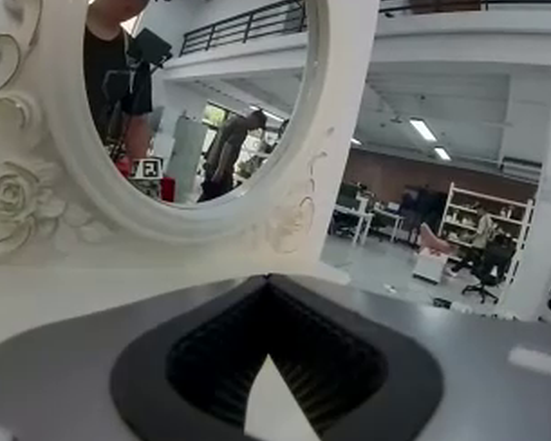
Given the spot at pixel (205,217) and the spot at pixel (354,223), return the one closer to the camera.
The spot at pixel (205,217)
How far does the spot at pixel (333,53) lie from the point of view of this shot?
Roughly 52 centimeters
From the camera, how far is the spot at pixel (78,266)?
Roughly 32 centimeters
